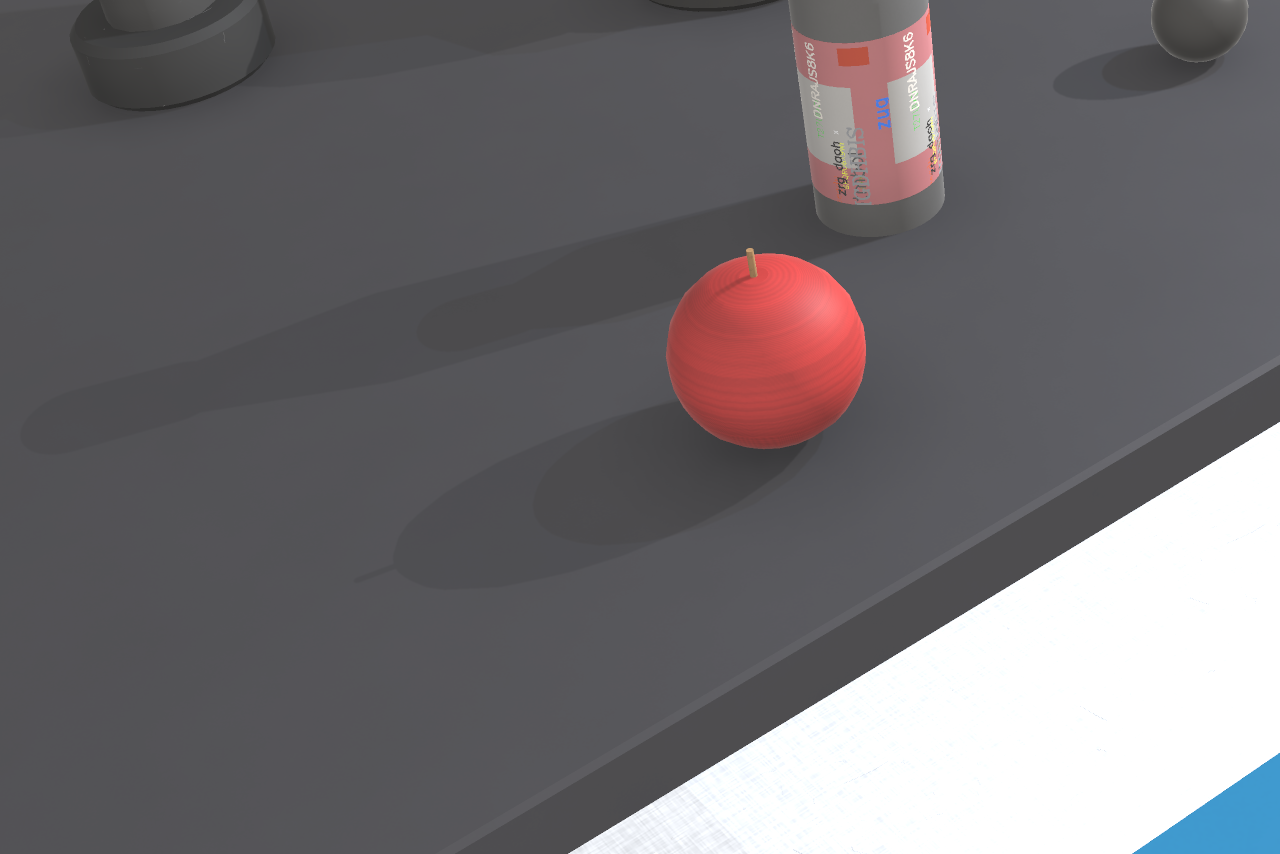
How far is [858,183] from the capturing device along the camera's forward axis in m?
0.761

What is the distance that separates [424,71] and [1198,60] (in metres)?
0.363

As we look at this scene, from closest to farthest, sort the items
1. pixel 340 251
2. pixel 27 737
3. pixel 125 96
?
pixel 27 737 < pixel 340 251 < pixel 125 96

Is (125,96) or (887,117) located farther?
(125,96)

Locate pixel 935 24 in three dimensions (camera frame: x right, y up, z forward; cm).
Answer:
(13.6, 18.5, 90.5)

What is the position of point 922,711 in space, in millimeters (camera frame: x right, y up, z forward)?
(213, -214, 1481)

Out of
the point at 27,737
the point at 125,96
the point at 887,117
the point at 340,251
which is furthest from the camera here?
the point at 125,96

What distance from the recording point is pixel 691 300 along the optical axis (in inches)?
26.00

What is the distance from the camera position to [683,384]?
25.96 inches

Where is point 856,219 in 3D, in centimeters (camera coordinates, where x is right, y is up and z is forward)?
(8.5, 8.2, 77.3)

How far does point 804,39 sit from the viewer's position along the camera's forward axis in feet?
2.412

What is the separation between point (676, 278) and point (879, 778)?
749mm

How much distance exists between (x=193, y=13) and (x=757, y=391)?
0.455m

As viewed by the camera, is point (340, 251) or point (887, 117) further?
point (340, 251)

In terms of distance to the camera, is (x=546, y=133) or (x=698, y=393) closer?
(x=698, y=393)

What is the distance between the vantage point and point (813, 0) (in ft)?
2.364

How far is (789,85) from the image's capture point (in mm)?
883

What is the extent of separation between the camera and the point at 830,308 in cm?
65.0

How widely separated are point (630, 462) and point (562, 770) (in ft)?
0.466

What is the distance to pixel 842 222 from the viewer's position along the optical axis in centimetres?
77.8

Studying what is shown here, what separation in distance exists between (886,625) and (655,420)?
12.8 centimetres

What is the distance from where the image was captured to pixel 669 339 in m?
0.667

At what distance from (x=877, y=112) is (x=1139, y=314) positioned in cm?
12.4
